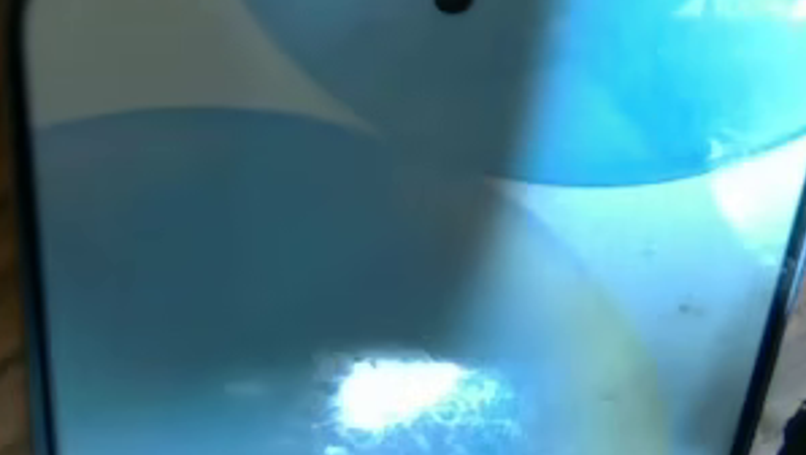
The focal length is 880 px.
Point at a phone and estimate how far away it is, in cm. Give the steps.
Location: (428, 155)
Endpoints: (22, 278), (796, 278)
Apparent size = 796 - 22 = 774 px
Real size: about 8.0 cm
Distance = focal length * real size / apparent size = 880 * 8.0 / 774 = 9.1 cm
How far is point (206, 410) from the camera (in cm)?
9.3
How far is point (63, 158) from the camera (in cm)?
8.3
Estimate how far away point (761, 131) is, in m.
0.086
